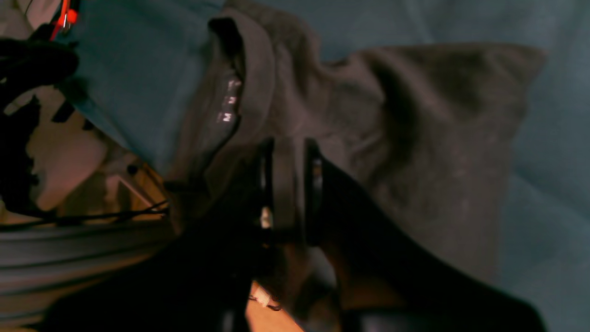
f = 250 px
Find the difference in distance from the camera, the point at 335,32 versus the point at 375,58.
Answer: ~4.3 cm
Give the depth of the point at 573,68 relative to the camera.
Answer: ~14.6 cm
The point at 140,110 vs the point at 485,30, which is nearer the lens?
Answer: The point at 485,30
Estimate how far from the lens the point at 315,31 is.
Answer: ~21.8 cm
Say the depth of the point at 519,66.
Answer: ~14.5 cm
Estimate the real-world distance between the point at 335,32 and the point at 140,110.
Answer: ~24.5 cm
